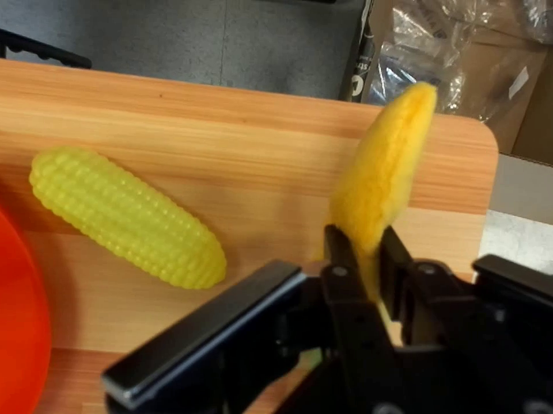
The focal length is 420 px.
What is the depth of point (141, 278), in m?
0.21
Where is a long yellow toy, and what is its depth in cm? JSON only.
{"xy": [385, 167], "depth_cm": 15.8}
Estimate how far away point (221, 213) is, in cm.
20.3
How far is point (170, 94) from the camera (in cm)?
19.2
